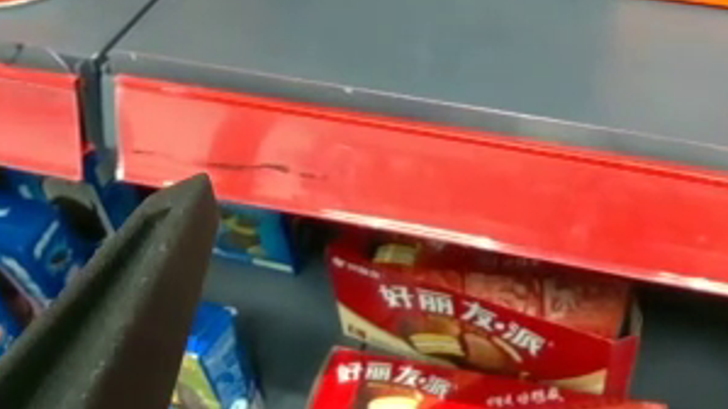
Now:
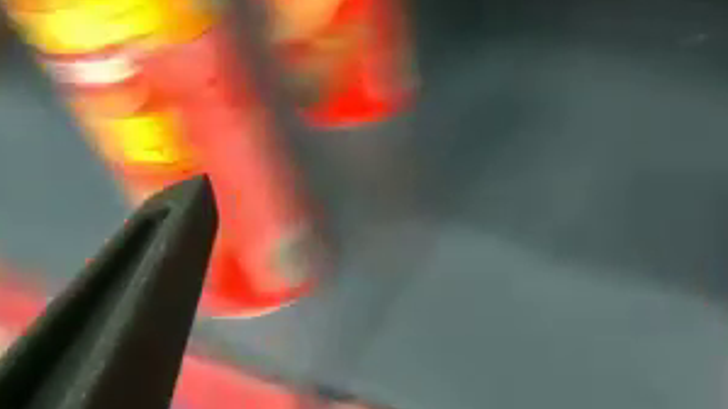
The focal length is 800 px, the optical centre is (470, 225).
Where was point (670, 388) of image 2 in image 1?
[516, 28]
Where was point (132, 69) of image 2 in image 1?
out of view
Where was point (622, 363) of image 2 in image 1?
[460, 13]
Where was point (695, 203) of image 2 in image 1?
out of view
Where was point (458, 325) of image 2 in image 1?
out of view
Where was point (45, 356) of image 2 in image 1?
on the gripper
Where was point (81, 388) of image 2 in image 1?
on the gripper
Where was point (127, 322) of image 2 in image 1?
on the gripper
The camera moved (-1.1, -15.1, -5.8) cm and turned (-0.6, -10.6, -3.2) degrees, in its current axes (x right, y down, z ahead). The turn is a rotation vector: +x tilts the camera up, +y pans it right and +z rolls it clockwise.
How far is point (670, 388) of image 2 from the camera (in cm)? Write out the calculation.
Same point in image 1: (516, 28)
Lens distortion: small
With the camera's turn undone = (516, 28) rotated by (0.6, 10.6, 3.2) degrees = (680, 20)
Disparity in y = 20 - 388 = -368 px
Pixels from centre = 20 - 225 = -205 px
Depth = (focal length * move down - pixels from centre * move ahead) / disparity = (800 * (-15.1) - (-205) * (-5.8)) / (-368) = (-12080 - 1189) / (-368) = -13269 / (-368) = 36.1 cm
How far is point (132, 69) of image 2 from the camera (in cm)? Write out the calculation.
Same point in image 1: out of view, so can't triangulate
Depth by eye ~ 33.2 cm
